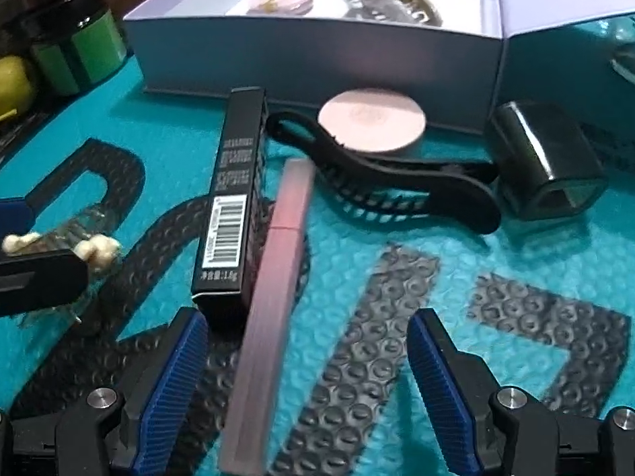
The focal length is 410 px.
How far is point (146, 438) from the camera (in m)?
0.07
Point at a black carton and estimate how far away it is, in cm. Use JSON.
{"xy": [231, 210], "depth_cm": 15.1}
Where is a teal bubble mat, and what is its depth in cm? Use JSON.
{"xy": [527, 361], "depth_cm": 12.4}
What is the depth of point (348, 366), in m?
0.13
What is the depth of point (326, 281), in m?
0.16
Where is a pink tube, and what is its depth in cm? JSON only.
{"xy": [275, 311], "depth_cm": 13.7}
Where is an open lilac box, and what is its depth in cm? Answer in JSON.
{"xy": [315, 62], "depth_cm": 20.5}
